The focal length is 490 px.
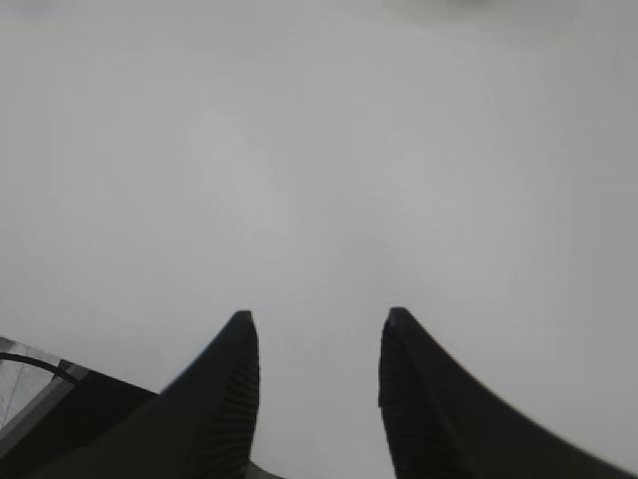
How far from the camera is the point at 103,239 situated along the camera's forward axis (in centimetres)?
38.9

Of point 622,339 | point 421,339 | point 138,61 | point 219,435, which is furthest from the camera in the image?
point 138,61

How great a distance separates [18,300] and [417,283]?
31.1 cm

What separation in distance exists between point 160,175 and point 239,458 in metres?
0.326

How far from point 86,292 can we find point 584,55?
426 millimetres

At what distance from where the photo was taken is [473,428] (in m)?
0.070

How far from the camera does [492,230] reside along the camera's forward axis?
36.8 cm

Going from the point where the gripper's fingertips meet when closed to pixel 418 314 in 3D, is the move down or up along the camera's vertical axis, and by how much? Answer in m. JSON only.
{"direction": "down", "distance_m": 0.045}

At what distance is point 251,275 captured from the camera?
37.7 cm

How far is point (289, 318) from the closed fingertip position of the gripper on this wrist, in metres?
0.256

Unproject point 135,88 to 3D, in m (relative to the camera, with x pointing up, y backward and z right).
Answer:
(0.108, -0.400, -0.151)

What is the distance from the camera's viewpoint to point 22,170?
15.76 inches

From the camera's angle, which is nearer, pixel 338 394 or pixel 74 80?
pixel 338 394

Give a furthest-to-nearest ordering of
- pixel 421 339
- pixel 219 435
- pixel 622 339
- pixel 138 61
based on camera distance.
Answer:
pixel 138 61 → pixel 622 339 → pixel 421 339 → pixel 219 435

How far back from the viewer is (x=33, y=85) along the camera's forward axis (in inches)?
16.05

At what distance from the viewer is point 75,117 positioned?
1.318ft

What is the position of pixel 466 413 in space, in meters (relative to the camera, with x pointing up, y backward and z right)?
(-0.029, -0.075, 0.022)

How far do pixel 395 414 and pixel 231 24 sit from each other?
0.369 m

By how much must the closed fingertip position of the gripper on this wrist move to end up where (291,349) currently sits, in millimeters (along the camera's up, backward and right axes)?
(-72, -247, -21)

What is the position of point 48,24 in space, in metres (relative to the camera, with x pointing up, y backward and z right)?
(0.164, -0.412, -0.228)

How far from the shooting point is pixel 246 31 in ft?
1.310

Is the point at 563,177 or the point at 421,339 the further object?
the point at 563,177

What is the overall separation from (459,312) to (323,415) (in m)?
0.125

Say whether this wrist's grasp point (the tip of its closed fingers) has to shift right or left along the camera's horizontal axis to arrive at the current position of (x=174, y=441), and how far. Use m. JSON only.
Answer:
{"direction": "left", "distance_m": 0.019}

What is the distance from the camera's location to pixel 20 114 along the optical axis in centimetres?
40.6

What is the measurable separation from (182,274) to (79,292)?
3.27 inches

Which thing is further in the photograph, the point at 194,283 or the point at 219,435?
the point at 194,283
